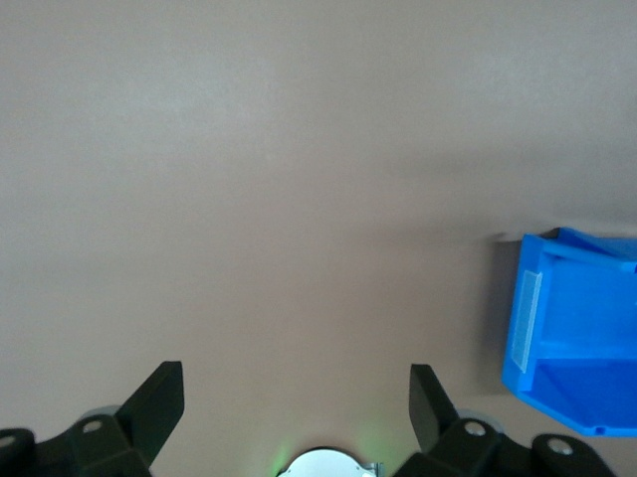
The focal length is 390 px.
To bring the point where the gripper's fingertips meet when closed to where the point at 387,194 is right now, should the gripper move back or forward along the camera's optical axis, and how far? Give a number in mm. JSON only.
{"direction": "forward", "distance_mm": 377}

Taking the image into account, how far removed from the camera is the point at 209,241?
57.0 centimetres

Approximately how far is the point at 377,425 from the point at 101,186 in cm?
57.9

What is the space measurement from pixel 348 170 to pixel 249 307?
0.848 feet

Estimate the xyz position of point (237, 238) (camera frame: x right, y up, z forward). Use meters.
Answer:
(-0.124, 0.006, 0.567)

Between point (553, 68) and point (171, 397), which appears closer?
point (171, 397)

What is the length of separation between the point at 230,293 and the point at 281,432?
0.271m

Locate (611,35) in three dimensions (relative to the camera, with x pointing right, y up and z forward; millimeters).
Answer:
(366, 263, 485)

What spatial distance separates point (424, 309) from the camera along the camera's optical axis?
1.934 feet

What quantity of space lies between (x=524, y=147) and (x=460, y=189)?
9.9 cm

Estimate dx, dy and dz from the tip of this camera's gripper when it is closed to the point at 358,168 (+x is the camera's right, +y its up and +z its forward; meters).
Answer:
(0.062, 0.165, 0.368)

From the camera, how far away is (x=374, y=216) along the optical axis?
55.1 centimetres

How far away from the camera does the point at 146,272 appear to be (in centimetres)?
58.7

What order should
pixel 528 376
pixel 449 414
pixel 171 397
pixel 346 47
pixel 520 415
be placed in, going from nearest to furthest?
1. pixel 449 414
2. pixel 171 397
3. pixel 346 47
4. pixel 528 376
5. pixel 520 415

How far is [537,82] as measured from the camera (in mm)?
498

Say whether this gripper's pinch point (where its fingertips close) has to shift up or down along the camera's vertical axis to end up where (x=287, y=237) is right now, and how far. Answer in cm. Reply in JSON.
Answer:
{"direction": "up", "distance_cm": 7.1}

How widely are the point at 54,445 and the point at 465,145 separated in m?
0.529

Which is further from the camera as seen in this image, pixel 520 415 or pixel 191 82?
pixel 520 415

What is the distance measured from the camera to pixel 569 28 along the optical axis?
48.1 cm

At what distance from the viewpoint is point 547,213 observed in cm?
54.3

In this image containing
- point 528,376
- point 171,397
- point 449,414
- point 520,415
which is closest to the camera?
point 449,414

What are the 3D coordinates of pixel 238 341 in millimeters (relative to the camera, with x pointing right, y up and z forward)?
(-133, -158, 616)

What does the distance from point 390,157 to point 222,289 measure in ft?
1.039

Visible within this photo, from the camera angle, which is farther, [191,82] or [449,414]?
[191,82]

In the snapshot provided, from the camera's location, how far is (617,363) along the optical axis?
0.608m

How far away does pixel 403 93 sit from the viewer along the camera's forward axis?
0.504m

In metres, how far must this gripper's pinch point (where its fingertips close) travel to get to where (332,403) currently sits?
0.524
